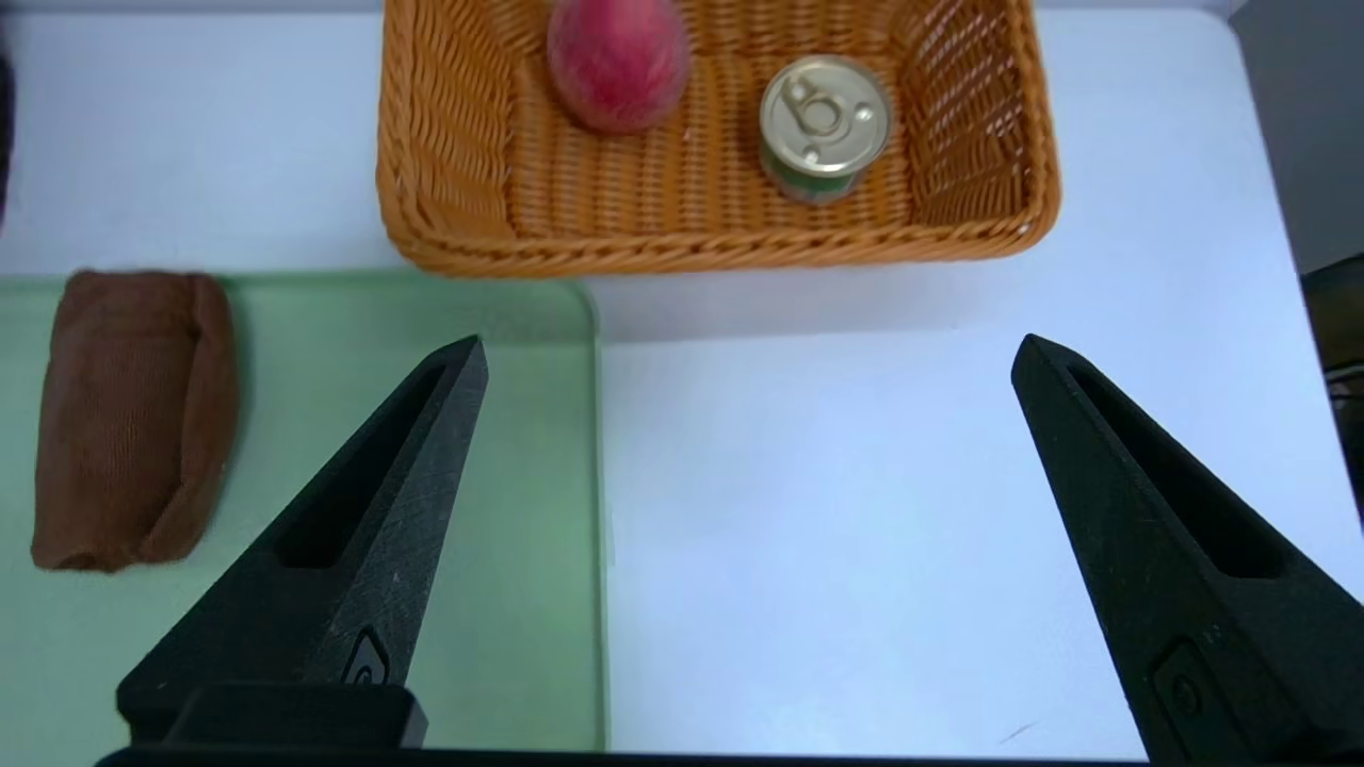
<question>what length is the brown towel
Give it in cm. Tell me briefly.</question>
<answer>Roughly 12.9 centimeters at its longest.</answer>
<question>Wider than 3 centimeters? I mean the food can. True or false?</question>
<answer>true</answer>
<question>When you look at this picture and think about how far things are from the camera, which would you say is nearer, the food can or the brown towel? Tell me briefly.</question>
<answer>Should be the brown towel.</answer>
